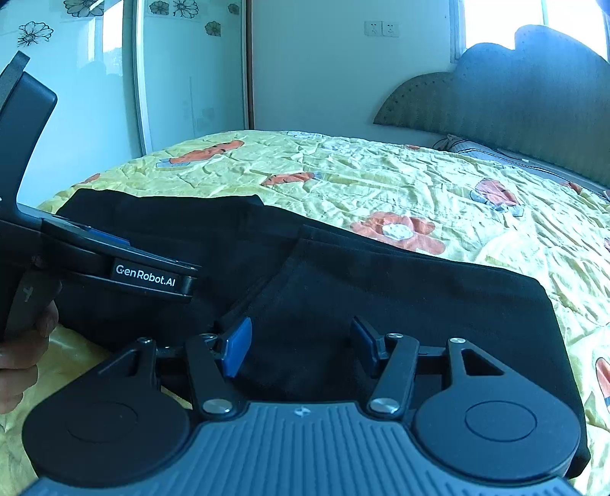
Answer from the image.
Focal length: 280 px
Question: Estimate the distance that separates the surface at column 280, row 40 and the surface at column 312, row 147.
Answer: 1128 mm

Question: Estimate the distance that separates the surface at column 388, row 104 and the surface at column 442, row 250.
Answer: 1244 mm

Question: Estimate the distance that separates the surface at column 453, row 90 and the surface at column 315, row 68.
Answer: 714 mm

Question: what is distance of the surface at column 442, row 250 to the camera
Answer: 251 mm

